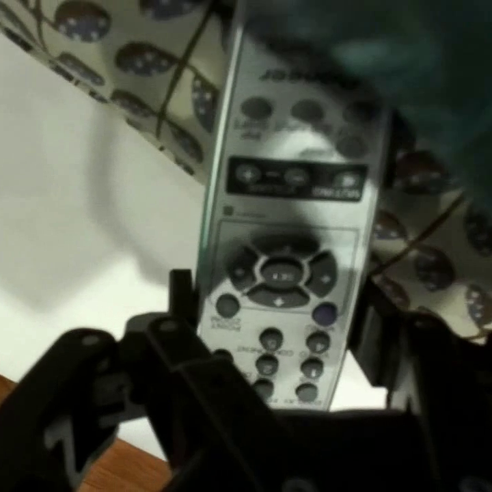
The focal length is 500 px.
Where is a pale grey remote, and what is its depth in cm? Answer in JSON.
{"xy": [291, 204], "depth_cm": 13.3}
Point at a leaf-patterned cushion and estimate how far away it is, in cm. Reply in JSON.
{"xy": [448, 266], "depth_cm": 14.7}
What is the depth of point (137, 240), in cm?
29.8
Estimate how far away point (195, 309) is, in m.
0.14
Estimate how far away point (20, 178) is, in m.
0.29
